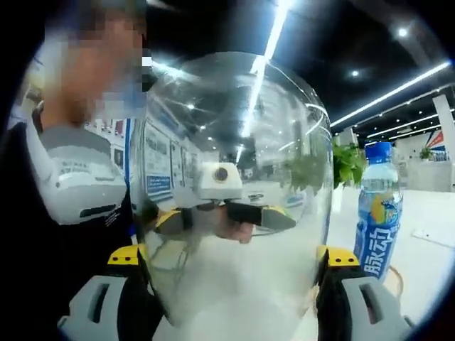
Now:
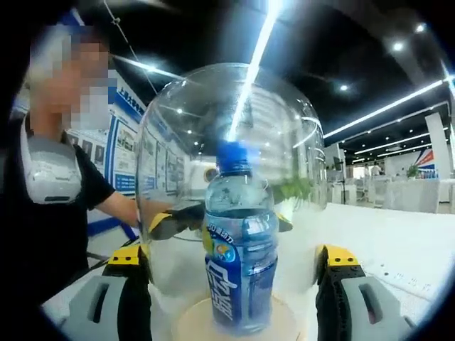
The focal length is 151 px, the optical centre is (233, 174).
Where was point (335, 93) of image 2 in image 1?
[347, 78]
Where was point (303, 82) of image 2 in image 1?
[315, 68]
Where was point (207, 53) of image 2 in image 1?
[217, 46]
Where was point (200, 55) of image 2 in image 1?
[210, 48]
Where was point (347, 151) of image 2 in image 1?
[359, 135]
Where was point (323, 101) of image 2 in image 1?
[335, 87]
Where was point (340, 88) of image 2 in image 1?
[352, 73]
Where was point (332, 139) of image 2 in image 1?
[345, 124]
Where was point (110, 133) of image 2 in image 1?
[126, 136]
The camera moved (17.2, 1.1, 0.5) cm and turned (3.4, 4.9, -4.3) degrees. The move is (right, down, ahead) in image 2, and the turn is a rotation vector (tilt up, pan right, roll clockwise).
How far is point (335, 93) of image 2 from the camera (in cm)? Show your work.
In image 1: (347, 78)
Lens distortion: too large to triangulate
Depth: about 226.3 cm
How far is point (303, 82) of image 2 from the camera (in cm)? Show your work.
In image 1: (315, 68)
Lens distortion: too large to triangulate
Depth: about 225.6 cm
